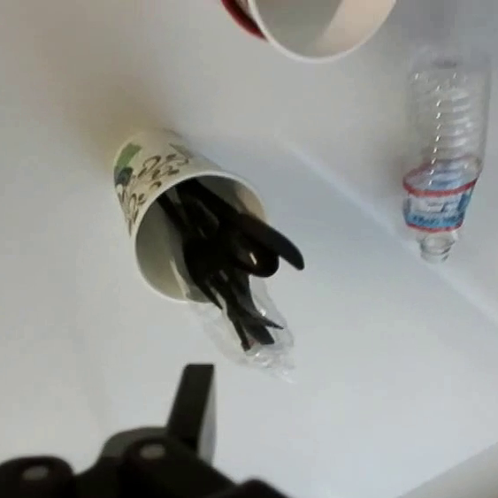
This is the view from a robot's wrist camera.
Told to pick the object farther left in the photo, which should the robot choose: the paper cup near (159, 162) or the plastic bottle near (450, 73)? the paper cup
If a cover slid in from the right edge of the image, would the plastic bottle near (450, 73) be hidden after or before the paper cup? before
